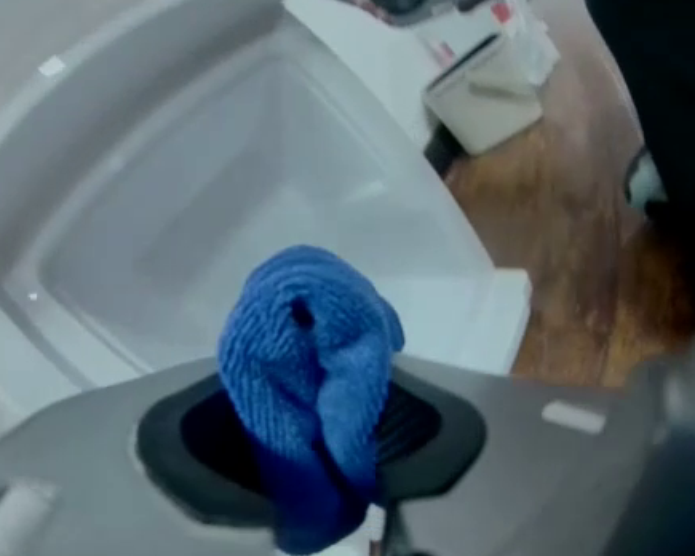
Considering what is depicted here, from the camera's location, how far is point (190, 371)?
74mm

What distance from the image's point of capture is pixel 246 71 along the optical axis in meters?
0.122

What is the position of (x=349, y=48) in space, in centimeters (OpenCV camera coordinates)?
(3.4, -58.2, 45.9)

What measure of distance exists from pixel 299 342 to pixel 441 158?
2.254 ft

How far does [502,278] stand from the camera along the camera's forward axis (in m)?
0.279

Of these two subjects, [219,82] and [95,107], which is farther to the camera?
[219,82]

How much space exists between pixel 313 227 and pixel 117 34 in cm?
28.0

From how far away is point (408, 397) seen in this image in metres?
0.077

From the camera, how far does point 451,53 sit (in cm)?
59.4

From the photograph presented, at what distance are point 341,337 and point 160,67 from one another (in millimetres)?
169

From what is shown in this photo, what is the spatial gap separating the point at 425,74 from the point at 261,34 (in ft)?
2.245

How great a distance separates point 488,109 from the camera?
1.486 ft

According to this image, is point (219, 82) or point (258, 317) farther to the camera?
point (219, 82)

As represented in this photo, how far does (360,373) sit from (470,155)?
2.288 feet

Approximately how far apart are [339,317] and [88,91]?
15.4 cm

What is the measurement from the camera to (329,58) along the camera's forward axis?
0.497 ft

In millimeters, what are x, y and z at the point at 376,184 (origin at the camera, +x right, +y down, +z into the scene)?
(31, -91, 228)

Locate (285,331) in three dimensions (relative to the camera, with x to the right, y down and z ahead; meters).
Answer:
(-0.018, 0.016, 0.071)

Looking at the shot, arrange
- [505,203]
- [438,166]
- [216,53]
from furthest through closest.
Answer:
1. [438,166]
2. [505,203]
3. [216,53]

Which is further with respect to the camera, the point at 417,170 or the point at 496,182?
the point at 496,182

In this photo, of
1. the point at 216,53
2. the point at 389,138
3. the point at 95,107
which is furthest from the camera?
the point at 389,138

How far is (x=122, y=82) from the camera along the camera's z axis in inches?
2.52

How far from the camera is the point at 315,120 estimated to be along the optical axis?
183mm
